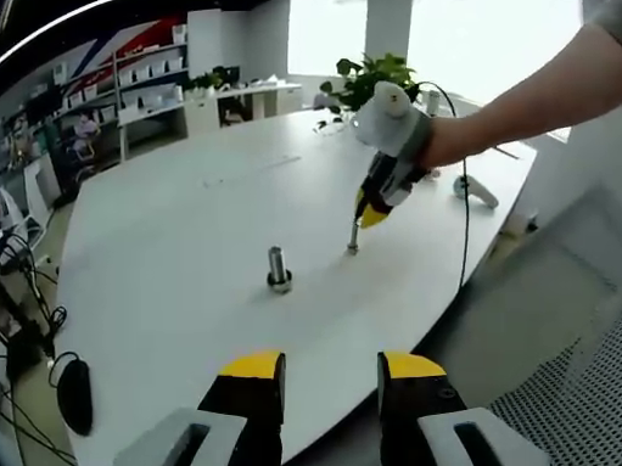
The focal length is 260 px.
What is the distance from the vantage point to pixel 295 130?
1038 millimetres

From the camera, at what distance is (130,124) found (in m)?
3.60

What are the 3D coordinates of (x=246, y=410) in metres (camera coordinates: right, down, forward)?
(-0.021, 0.054, 0.064)

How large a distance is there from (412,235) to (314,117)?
1.03 meters

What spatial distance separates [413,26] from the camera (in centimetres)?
193.5

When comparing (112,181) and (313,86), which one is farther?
(313,86)

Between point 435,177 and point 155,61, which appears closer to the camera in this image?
point 435,177

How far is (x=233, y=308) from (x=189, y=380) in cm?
12.0

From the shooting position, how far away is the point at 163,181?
67.8cm

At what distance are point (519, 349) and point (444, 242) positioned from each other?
0.909 ft

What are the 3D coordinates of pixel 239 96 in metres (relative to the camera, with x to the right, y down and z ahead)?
(-1.177, -2.177, 3.614)

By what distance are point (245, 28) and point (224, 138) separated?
4969mm

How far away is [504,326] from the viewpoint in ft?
0.77

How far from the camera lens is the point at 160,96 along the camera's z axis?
250.3cm

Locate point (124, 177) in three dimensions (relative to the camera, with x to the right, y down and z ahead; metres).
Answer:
(-0.684, -0.206, 0.747)

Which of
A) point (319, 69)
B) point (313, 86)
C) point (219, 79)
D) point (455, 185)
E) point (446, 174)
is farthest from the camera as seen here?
point (313, 86)

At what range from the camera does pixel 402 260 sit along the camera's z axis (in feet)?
1.33

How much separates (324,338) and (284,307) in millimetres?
72

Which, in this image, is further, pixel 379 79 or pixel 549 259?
pixel 379 79

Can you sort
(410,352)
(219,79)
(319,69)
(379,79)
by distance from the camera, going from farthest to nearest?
(319,69), (219,79), (379,79), (410,352)

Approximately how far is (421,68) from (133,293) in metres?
2.96

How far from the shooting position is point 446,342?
11.21 inches

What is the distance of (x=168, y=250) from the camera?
43.2cm
